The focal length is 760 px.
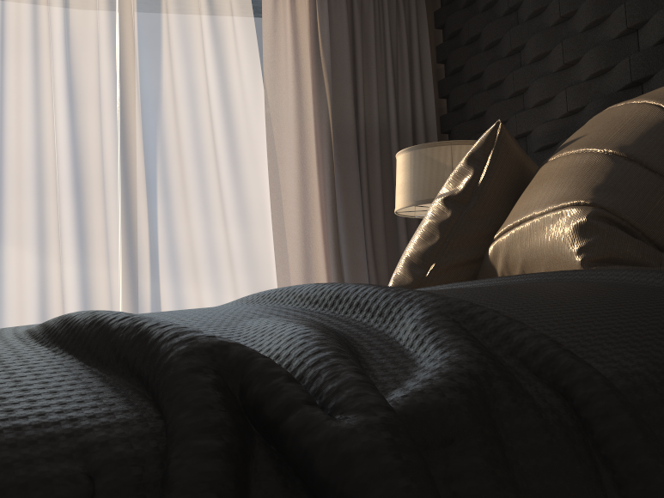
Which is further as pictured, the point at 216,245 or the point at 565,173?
the point at 216,245

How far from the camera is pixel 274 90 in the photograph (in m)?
3.82

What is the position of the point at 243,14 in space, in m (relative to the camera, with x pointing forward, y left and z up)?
(3.85, 0.43, 1.17)

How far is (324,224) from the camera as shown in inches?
153

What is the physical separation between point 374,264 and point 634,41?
1.75m

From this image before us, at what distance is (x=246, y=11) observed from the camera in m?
3.85

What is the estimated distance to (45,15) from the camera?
3384mm

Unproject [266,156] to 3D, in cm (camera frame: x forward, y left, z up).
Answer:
(382, 32, 46)

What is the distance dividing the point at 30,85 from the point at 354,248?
161 cm

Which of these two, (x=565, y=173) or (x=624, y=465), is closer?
(x=624, y=465)

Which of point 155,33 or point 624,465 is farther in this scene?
point 155,33

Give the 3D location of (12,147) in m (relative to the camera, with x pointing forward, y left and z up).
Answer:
(3.30, 1.29, 0.42)

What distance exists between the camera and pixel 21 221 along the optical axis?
3301 millimetres

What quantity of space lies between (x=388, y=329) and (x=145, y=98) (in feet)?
11.1

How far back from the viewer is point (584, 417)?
0.32 metres

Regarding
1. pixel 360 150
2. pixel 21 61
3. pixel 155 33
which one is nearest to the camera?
pixel 21 61

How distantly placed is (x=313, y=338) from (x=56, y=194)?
3.20 meters

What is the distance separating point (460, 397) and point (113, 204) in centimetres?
338

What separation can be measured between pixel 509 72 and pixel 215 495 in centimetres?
341

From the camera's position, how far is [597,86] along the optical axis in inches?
110

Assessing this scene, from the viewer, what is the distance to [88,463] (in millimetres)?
264

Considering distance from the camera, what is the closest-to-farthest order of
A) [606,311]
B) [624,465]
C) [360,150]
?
[624,465] < [606,311] < [360,150]

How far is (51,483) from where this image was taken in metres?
0.25
